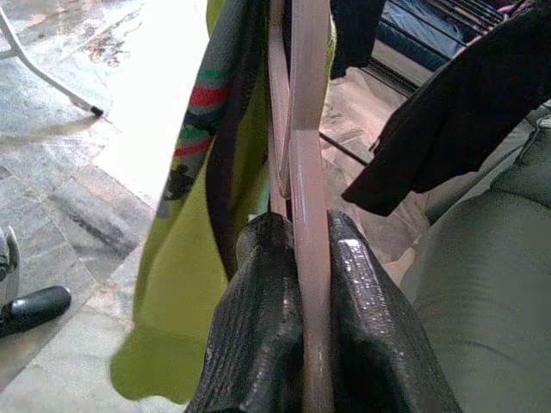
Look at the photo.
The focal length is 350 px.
| distance from camera to the spot at pixel (22, 92) (cm) | 100 |
| distance from camera to the spot at pixel (52, 156) (cm) | 91 |
| distance from camera to the spot at pixel (40, 83) (cm) | 103 |
| distance from camera to the spot at pixel (123, 194) (cm) | 89 |
| distance from camera to the spot at pixel (129, 127) (cm) | 103 |
